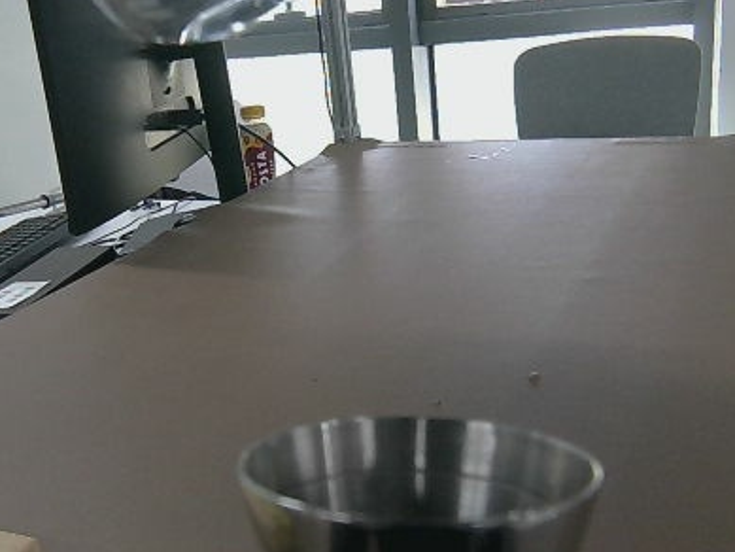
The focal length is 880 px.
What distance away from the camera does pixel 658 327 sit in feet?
2.096

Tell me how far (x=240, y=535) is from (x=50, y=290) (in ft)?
2.001

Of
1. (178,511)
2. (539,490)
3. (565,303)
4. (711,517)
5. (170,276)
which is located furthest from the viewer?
(170,276)

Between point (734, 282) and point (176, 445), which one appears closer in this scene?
point (176, 445)

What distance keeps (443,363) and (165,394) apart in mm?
197

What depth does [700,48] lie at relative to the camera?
2.154 m

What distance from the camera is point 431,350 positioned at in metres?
0.640

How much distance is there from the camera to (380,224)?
959 mm

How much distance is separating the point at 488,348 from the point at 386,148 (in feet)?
2.451

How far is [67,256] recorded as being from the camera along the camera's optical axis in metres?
1.103

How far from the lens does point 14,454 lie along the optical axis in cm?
55.0

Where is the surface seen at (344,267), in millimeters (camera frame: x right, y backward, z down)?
(-22, -833, -8)

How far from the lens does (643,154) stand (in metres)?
1.147

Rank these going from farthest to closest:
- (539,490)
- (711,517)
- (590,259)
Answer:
(590,259)
(711,517)
(539,490)

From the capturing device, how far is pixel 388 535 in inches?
3.80

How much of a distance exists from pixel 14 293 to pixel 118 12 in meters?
0.907

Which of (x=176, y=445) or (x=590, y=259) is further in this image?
(x=590, y=259)

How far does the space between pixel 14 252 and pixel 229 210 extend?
1.298ft

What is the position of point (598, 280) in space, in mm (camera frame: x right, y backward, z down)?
(191, -739, 4)

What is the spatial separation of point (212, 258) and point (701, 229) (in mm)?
480

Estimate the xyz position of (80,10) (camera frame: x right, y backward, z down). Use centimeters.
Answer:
(-30.1, -92.0, -27.9)

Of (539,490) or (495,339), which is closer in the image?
(539,490)

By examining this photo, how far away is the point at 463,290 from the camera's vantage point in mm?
749
